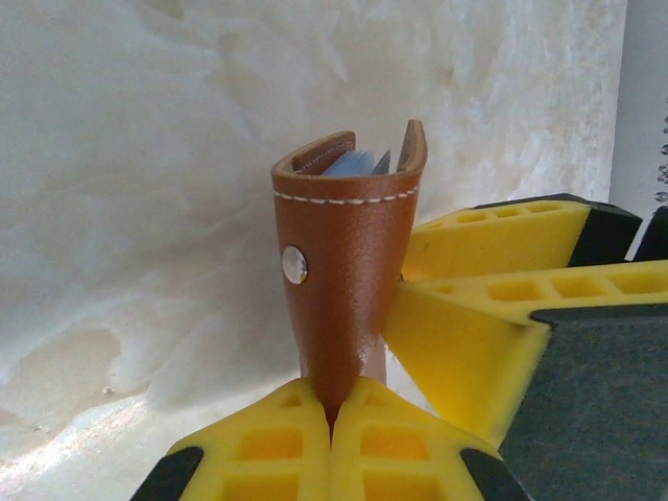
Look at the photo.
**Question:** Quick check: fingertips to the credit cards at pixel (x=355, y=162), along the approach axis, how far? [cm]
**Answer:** approx. 4.9 cm

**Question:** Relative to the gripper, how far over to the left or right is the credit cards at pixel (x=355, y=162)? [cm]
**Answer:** 0.7 cm right

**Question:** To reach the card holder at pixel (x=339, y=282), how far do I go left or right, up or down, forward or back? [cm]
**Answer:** 0.1 cm right, 3.6 cm up, 0.7 cm back

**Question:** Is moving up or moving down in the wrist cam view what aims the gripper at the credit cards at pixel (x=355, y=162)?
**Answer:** up

